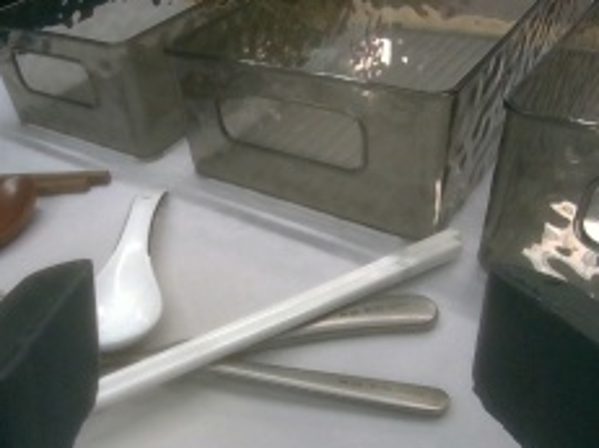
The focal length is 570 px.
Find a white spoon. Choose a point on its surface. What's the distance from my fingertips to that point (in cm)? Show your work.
Where the fingertips would meet: at (279, 289), depth ~ 11.2 cm
White spoon: at (128, 288), depth ~ 25.1 cm
Ahead = object depth - fingertip depth = 25.1 - 11.2 = 13.9 cm
Right of the fingertips ~ -5.6 cm
Down from the fingertips ~ 0.8 cm
Distance = sqrt(ahead**2 + right**2 + down**2) = sqrt(13.9**2 + (-5.6)**2 + 0.8**2) = 15.0 cm
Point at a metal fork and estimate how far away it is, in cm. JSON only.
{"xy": [395, 314], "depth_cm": 22.9}
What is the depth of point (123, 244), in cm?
27.6
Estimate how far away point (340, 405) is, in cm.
20.6
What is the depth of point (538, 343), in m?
0.081
